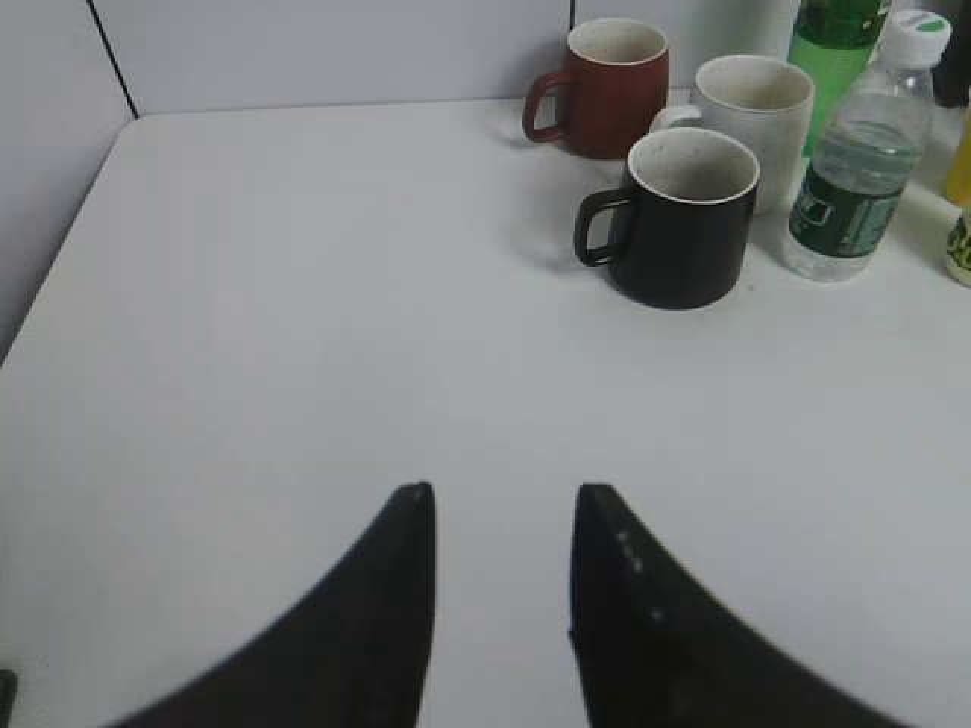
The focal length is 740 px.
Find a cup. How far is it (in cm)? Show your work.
Position in the image: (612, 82)
Edges: (556, 72), (664, 103)
Span in the image = √((664 − 556)² + (103 − 72)²) = 112 px
Real span ≈ 9.0 cm
Distance = focal length × real span ÷ span in the image = 740 × 9.0 ÷ 112 = 59.5 cm
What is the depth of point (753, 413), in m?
0.430
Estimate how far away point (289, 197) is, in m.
0.587
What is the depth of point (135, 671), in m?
0.339
